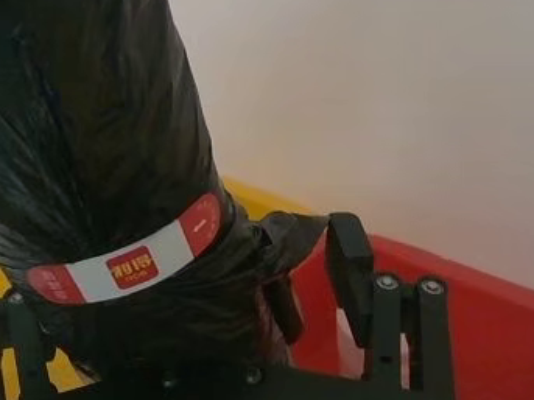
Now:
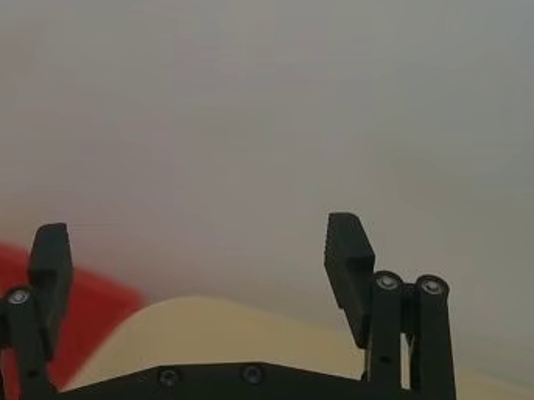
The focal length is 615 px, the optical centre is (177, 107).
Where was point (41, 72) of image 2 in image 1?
[466, 36]
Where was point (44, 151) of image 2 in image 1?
[454, 140]
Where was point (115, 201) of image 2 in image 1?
out of view
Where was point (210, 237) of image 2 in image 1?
out of view
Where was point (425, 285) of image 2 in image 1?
on the gripper
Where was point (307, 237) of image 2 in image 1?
out of view
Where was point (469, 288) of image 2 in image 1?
out of view
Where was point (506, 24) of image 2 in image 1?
out of view
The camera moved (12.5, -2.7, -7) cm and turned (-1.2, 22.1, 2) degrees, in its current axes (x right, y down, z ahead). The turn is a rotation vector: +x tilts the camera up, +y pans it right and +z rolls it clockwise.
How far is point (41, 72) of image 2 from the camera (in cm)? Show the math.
Same point in image 1: (466, 36)
Lens distortion: small
Corrected for the turn = (466, 36) rotated by (1.2, -22.1, -2) degrees = (208, 25)
Disparity in x = 208 - 41 = 167 px
Pixels from centre = 208 - 177 = 31 px
Depth = (focal length * move right - pixels from centre * move ahead) / disparity = (615 * 12.5 - 31 * (-7)) / 167 = (7687.5 - (-217)) / 167 = 7904.5 / 167 = 47.3 cm
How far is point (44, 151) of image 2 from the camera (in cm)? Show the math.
Same point in image 1: (454, 140)
Lens distortion: small
Corrected for the turn = (454, 140) rotated by (1.2, -22.1, -2) degrees = (201, 120)
Disparity in x = 201 - 44 = 157 px
Pixels from centre = 201 - 177 = 24 px
Depth = (focal length * move right - pixels from centre * move ahead) / disparity = (615 * 12.5 - 24 * (-7)) / 157 = (7687.5 - (-168)) / 157 = 7855.5 / 157 = 50.0 cm
